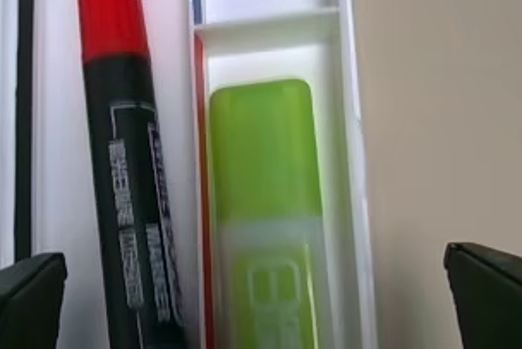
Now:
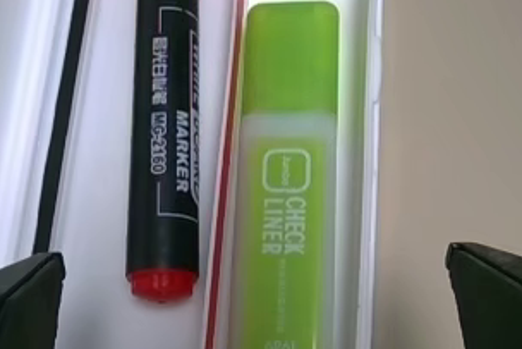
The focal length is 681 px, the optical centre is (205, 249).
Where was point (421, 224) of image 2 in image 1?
[423, 318]
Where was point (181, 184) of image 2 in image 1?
[162, 314]
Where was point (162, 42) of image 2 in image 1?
[119, 148]
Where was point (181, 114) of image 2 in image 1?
[151, 231]
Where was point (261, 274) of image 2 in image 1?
out of view
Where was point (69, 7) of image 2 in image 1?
[11, 110]
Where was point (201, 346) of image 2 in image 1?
out of view
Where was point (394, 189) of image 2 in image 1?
[390, 282]
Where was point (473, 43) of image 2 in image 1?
[458, 104]
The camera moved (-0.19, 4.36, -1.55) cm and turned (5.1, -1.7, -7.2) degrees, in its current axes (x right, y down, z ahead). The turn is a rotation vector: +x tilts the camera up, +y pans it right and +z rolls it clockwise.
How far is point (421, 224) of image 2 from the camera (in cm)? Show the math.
In image 1: (423, 318)
Lens distortion: small
Without the rotation = (423, 318) rotated by (-5.1, 1.7, 7.2) degrees = (434, 410)
Disparity in y = 410 − 224 = 186 px
Pixels from centre = 410 − 249 = 161 px
Depth = (focal length × move down − pixels from centre × move ahead) ÷ disparity = (681 × 4.36 − 161 × (-1.55)) ÷ 186 = (2969.16 − (-249.55)) ÷ 186 = 3218.71 ÷ 186 = 17.3 cm
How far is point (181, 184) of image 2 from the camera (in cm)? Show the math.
In image 1: (162, 314)
Lens distortion: small
Without the rotation = (162, 314) rotated by (-5.1, 1.7, 7.2) degrees = (170, 371)
Disparity in y = 371 − 184 = 187 px
Pixels from centre = 371 − 249 = 122 px
Depth = (focal length × move down − pixels from centre × move ahead) ÷ disparity = (681 × 4.36 − 122 × (-1.55)) ÷ 187 = (2969.16 − (-189.1)) ÷ 187 = 3158.26 ÷ 187 = 16.9 cm
